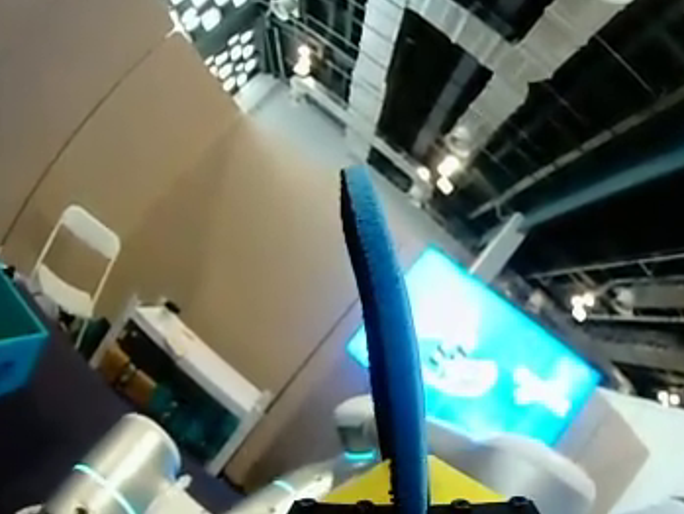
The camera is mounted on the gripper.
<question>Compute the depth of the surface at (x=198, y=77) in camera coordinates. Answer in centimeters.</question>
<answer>233.9 cm</answer>
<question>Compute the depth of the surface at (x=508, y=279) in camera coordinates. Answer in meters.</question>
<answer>6.905 m</answer>
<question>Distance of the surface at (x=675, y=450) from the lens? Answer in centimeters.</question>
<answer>186.8 cm</answer>
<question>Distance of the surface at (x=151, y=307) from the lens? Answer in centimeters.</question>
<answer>186.0 cm</answer>
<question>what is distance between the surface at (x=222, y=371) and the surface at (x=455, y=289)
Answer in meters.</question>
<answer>1.176 m</answer>
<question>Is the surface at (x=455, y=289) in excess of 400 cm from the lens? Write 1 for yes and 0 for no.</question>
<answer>0</answer>
